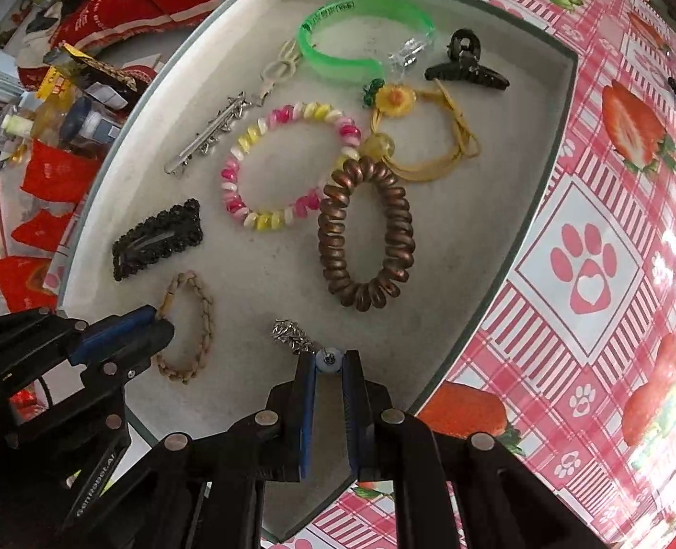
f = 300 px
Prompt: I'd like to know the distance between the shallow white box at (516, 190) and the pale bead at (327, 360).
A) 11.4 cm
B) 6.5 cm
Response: A

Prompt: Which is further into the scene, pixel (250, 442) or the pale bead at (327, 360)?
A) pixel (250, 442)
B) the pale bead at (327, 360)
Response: B

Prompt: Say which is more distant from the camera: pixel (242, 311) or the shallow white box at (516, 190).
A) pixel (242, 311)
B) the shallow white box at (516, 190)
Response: A

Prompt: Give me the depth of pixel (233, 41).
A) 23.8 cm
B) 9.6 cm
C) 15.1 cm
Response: C

